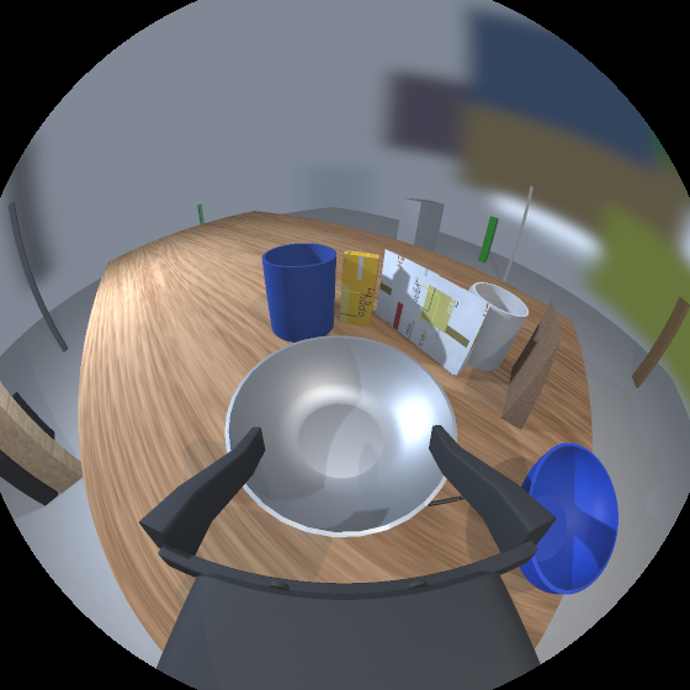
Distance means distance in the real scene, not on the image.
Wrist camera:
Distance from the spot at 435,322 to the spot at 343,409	14.1 cm
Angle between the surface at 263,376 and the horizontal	62 degrees
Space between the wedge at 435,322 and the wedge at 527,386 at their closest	6.4 cm
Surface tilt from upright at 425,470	36 degrees
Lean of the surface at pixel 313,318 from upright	0 degrees
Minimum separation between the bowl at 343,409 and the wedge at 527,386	8.9 cm
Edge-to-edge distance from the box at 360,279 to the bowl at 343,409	8.1 cm
